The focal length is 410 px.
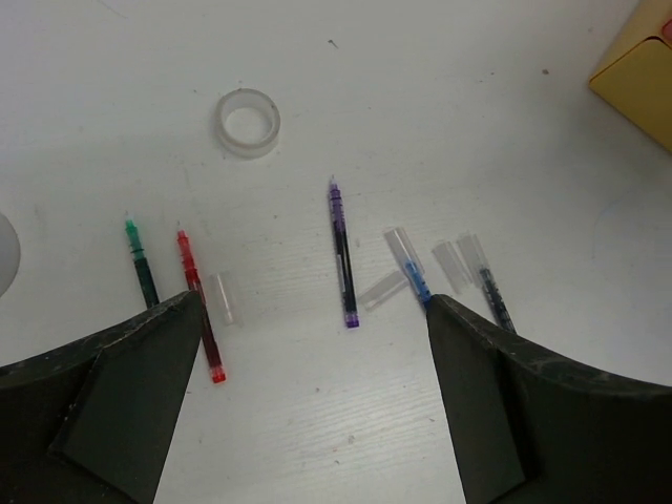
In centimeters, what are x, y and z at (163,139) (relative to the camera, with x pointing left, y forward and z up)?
(13.0, 32.3, 9.2)

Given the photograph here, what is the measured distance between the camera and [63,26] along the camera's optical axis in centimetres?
32.3

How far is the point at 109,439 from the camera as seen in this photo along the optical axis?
0.295 feet

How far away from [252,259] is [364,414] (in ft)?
0.483

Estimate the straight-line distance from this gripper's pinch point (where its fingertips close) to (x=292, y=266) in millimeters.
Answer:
176

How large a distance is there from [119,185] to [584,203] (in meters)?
0.399

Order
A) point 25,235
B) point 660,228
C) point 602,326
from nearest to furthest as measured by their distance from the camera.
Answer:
1. point 25,235
2. point 602,326
3. point 660,228

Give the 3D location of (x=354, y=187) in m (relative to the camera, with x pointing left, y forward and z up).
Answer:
(-0.022, 0.342, 0.057)

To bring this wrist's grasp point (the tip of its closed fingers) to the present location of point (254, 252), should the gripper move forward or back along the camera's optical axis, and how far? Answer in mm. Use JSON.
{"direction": "forward", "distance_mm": 172}

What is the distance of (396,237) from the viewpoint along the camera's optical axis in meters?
0.341

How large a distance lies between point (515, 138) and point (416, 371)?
22.7 cm

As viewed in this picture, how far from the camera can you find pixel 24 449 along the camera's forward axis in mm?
65

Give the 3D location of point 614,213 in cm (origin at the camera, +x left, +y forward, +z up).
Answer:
(-26.5, 37.8, 3.9)

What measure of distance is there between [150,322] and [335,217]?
231 mm

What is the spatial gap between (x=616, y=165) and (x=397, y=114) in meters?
0.218

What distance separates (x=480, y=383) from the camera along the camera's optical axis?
9.8 cm

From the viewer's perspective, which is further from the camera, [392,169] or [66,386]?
[392,169]

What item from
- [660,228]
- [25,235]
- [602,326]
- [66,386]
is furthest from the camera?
[660,228]

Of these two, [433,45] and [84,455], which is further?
[433,45]

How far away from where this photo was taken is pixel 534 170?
1.217 ft

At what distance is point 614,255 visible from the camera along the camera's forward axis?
1.218ft

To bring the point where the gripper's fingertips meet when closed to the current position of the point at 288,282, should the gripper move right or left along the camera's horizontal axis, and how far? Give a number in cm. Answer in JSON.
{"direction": "left", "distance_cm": 2.6}

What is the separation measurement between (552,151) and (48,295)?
0.435 meters

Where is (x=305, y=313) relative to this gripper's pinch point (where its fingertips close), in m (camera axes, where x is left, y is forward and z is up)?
(0.013, 0.171, -0.028)

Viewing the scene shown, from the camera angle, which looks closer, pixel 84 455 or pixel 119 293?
pixel 84 455

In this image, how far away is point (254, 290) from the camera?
31.7cm

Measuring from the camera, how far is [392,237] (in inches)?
13.40
